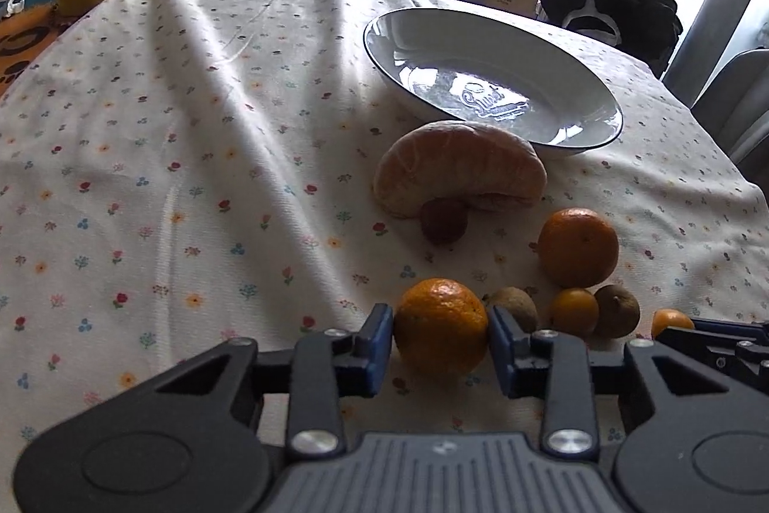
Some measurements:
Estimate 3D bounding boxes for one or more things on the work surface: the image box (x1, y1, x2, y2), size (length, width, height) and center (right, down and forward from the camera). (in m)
1. brown round nut: [595, 284, 640, 339]; [0.024, 0.020, 0.023]; [0.114, 0.032, 0.200] m
2. brown round nut: [420, 198, 468, 245]; [0.023, 0.018, 0.019]; [0.029, -0.016, 0.221] m

